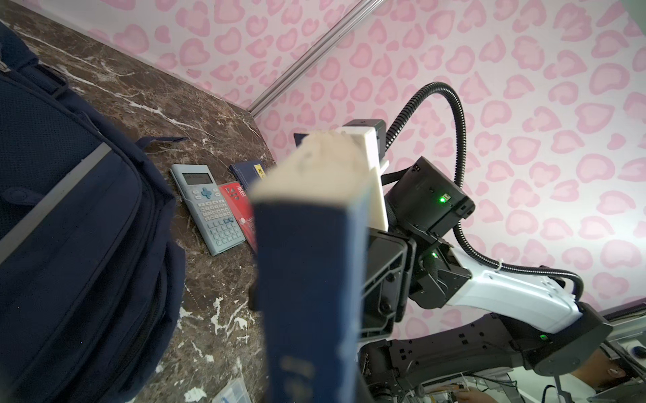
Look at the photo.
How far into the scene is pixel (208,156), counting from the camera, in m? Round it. roughly 0.50 m
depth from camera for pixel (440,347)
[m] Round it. roughly 0.38 m
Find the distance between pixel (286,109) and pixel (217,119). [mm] roughly 293 mm
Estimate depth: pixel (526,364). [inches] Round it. roughly 12 in
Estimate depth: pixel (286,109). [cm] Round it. roughly 83 cm
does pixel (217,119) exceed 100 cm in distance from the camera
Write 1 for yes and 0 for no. 0
